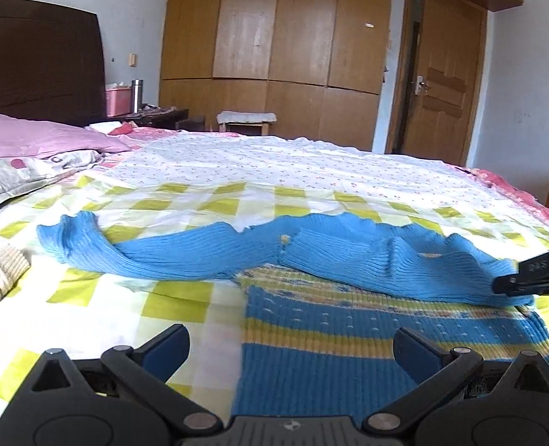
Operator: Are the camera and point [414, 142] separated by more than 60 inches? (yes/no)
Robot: Yes
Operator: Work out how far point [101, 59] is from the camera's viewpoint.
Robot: 117.0 centimetres
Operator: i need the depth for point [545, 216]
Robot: 73.6 centimetres
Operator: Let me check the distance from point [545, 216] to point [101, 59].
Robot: 190.4 centimetres
